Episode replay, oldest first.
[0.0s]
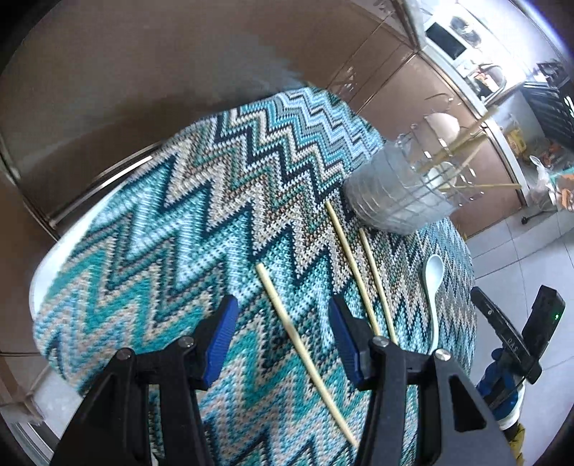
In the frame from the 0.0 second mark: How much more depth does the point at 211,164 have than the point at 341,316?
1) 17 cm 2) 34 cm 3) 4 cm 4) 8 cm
4) 8 cm
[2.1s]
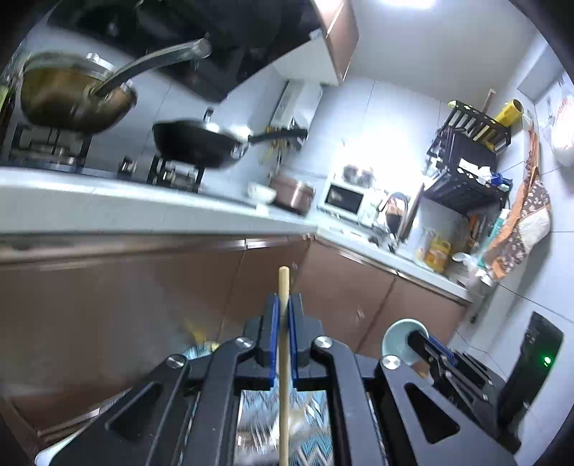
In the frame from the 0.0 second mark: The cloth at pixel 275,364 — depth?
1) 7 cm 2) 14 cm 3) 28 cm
2) 14 cm
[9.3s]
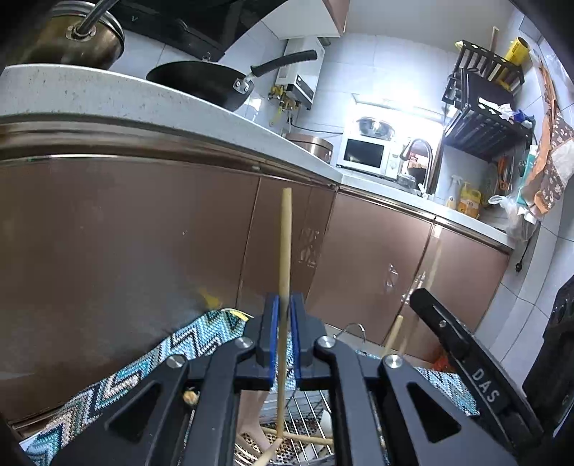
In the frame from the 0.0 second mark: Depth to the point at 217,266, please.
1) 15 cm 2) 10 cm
1) 15 cm
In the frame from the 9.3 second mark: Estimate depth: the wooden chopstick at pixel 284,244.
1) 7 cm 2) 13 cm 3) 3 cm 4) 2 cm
2) 13 cm
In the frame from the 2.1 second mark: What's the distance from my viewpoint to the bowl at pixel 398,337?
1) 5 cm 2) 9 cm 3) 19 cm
3) 19 cm
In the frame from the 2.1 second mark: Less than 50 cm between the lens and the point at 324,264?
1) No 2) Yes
1) No
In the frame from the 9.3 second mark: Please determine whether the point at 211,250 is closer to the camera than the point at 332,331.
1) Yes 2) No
1) Yes
